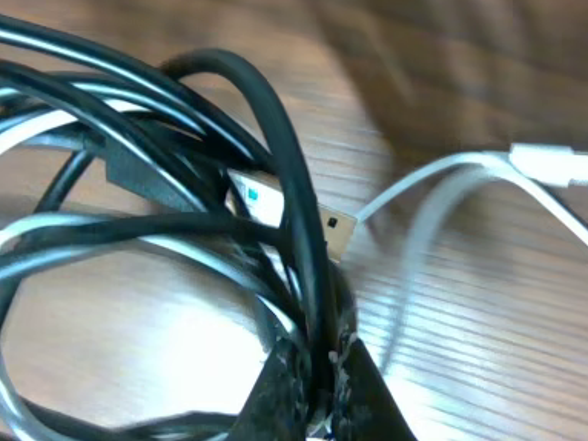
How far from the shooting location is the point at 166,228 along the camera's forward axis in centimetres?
11.7

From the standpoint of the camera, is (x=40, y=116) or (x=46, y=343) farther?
(x=46, y=343)

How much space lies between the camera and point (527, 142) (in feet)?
0.488

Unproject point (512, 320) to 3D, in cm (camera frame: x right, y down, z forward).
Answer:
(7.0, 3.2, 15.8)

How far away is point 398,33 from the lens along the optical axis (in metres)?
0.155

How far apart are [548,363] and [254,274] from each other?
0.342 ft

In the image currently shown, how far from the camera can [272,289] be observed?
0.117 metres

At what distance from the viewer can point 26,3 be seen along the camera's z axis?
19.5 centimetres

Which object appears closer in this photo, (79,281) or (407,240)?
(407,240)

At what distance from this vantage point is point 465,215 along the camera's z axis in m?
0.158

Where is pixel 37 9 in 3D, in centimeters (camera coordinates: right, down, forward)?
(-9.9, -8.2, 19.3)

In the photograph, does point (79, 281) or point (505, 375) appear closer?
point (505, 375)

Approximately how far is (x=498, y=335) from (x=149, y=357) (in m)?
0.133

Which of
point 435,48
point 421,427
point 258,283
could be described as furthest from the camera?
point 421,427

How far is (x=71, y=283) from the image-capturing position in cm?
20.9

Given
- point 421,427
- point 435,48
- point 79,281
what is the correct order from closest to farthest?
point 435,48 → point 421,427 → point 79,281

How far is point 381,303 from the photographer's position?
171mm

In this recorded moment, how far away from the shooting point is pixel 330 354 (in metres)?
0.091

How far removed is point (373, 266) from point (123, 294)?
0.101 meters

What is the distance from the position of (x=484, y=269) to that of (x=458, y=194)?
0.026 metres

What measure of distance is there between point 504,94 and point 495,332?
0.076 metres

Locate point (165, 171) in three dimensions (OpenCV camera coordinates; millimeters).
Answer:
(-31, -12, 122)

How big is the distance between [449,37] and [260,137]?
0.070 m
